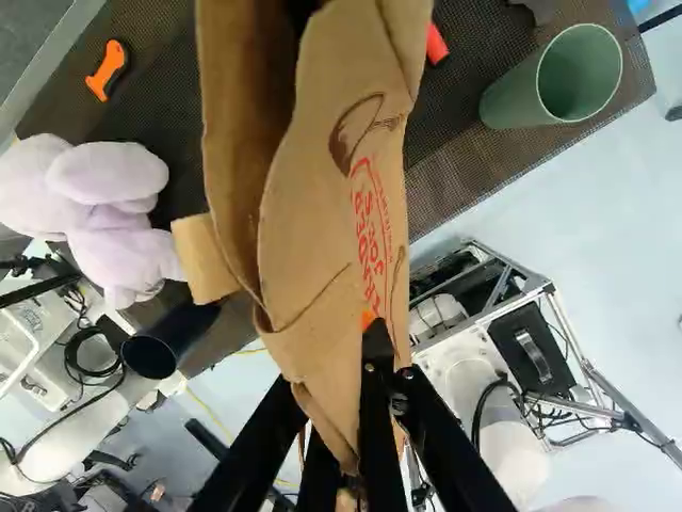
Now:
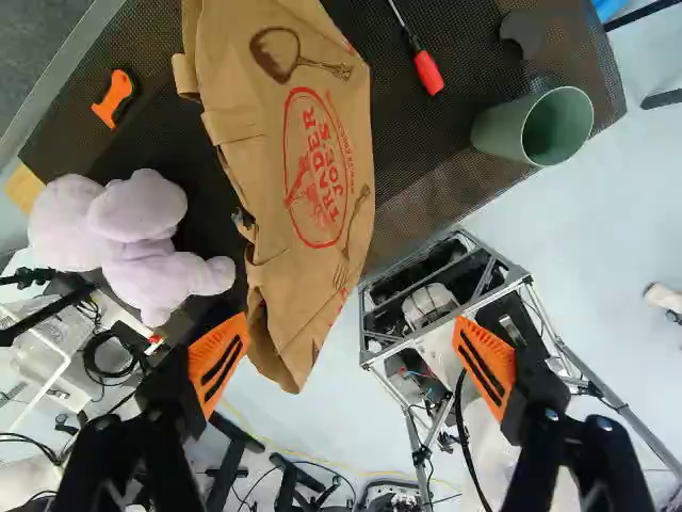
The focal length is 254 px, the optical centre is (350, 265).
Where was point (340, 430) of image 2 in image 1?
hidden
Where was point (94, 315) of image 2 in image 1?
[80, 306]
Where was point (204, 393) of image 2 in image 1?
moved
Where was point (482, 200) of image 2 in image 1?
[493, 186]
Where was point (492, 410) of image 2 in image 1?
moved
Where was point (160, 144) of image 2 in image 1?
[149, 118]
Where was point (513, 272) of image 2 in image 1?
[531, 281]
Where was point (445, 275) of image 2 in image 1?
[455, 286]
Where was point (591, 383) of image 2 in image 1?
[629, 415]
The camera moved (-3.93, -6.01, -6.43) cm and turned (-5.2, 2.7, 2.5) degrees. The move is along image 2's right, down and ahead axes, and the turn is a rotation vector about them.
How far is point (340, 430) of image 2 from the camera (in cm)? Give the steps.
Match in image 1: hidden, so can't triangulate
Depth ≈ 179.3 cm
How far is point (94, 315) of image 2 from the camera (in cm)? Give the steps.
Match in image 1: (80, 306)
Lens distortion: too large to triangulate
Depth ≈ 78.2 cm
